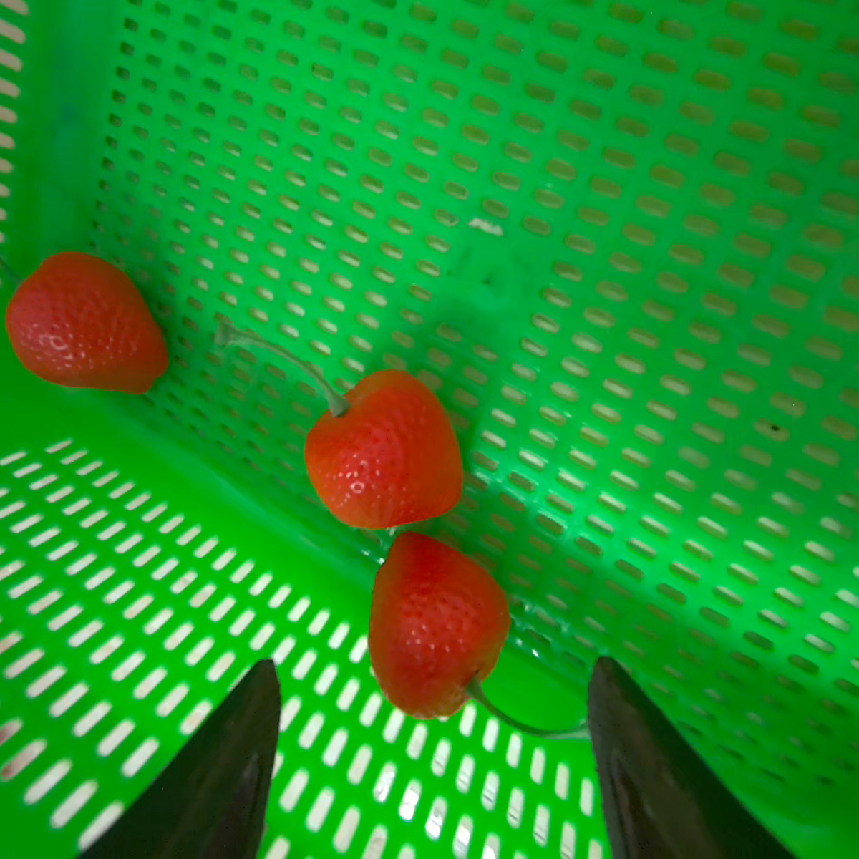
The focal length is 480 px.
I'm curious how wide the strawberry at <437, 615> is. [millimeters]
43
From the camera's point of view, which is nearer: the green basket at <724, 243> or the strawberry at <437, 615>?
green basket
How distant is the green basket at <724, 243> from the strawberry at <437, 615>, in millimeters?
124
